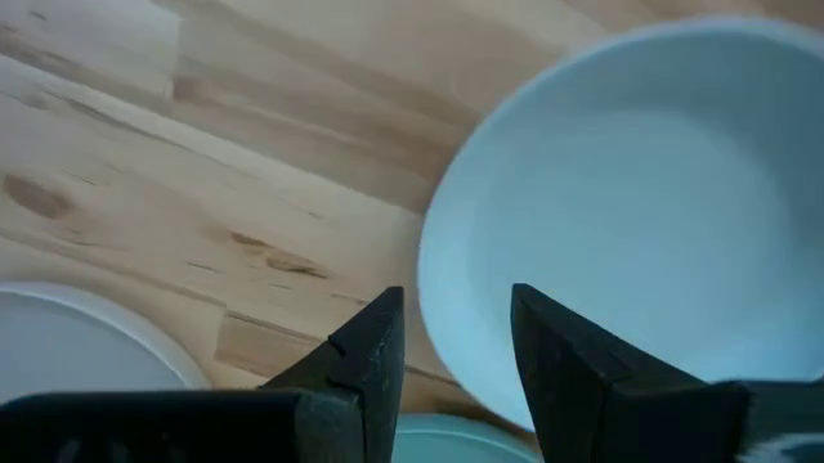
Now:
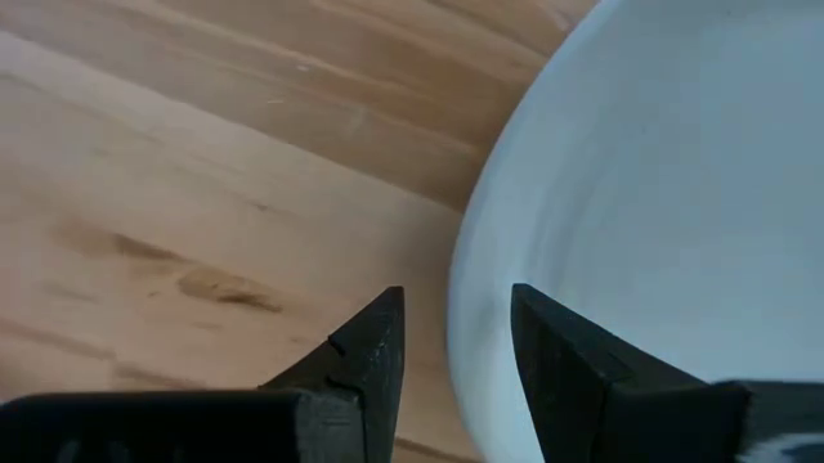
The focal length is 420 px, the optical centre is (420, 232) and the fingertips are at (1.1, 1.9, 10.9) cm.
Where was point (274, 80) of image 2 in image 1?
[322, 146]
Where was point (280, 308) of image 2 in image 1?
[326, 276]
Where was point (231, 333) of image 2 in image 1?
[297, 291]
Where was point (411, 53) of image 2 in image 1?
[395, 131]
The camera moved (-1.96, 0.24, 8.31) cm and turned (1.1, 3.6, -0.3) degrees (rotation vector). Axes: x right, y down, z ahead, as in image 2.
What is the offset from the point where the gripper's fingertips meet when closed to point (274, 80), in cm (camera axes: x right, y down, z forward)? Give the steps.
Same point in image 1: (322, 146)
Lens distortion: small
Without the rotation = (322, 146) rotated by (-1.1, -3.6, 0.3) degrees = (295, 152)
Parallax in y = 152 - 80 = 72 px
Pixels from centre = 152 - 232 = -80 px
Depth = (focal length × move down - pixels from centre × move ahead) / parallax = (420 × 0.24 - (-80) × 8.31) / 72 = (100.8 - (-664.8)) / 72 = 765.6 / 72 = 10.6 cm
Right of the camera = (x - centre x) × depth / focal length = (274 - 420) × 10.6 / 420 = -3.7 cm
Down from the camera = (y - centre y) × depth / focal length = (80 - 232) × 10.6 / 420 = -3.8 cm
Offset = (right, down, depth) - fingertips = (-3.7, -3.8, 10.6) - (1.1, 1.9, 10.9) = (-4.8, -5.7, -0.3) cm
Would closing now pinch that exact spot? no
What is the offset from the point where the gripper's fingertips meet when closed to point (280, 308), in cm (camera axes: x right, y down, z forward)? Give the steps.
Same point in image 1: (326, 276)
Lens distortion: small
Without the rotation = (326, 276) rotated by (-1.1, -3.6, 0.3) degrees = (297, 284)
Parallax in y = 284 - 308 = -24 px
Pixels from centre = 284 - 232 = 52 px
Depth = (focal length × move down - pixels from centre × move ahead) / parallax = (420 × 0.24 - 52 × 8.31) / (-24) = (100.8 - 432.12) / (-24) = -331.32 / (-24) = 13.8 cm
Right of the camera = (x - centre x) × depth / focal length = (280 - 420) × 13.8 / 420 = -4.6 cm
Down from the camera = (y - centre y) × depth / focal length = (308 - 232) × 13.8 / 420 = 2.5 cm
Offset = (right, down, depth) - fingertips = (-4.6, 2.5, 13.8) - (1.1, 1.9, 10.9) = (-5.7, 0.6, 2.9) cm
Would closing now pinch that exact spot? no
